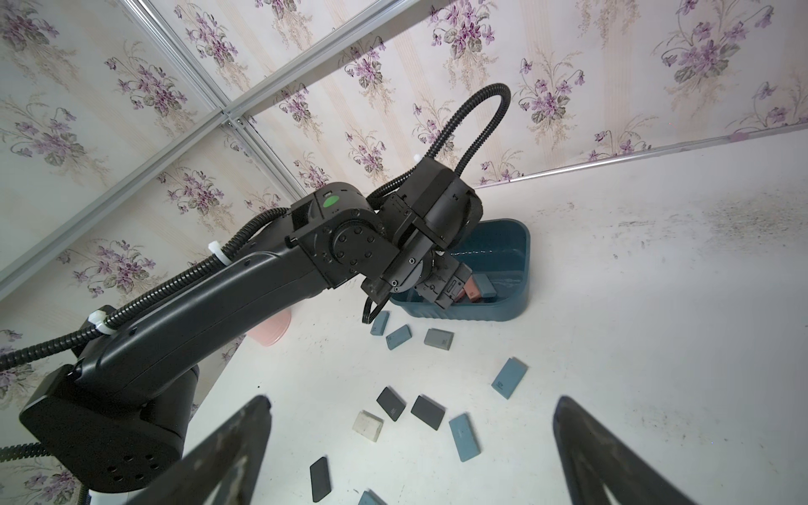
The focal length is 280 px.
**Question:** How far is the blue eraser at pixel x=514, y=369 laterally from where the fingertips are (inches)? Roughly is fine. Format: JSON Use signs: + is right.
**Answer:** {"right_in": 6}

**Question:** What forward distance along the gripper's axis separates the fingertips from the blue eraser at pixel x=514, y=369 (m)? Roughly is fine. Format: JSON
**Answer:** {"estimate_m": 0.22}

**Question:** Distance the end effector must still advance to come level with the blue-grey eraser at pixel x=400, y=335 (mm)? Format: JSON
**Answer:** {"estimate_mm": 326}

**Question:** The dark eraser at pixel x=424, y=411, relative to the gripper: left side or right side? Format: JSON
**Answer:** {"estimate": "right"}

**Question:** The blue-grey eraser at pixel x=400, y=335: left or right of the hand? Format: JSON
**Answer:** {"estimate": "left"}

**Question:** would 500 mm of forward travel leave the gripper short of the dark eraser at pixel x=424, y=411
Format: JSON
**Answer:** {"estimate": false}

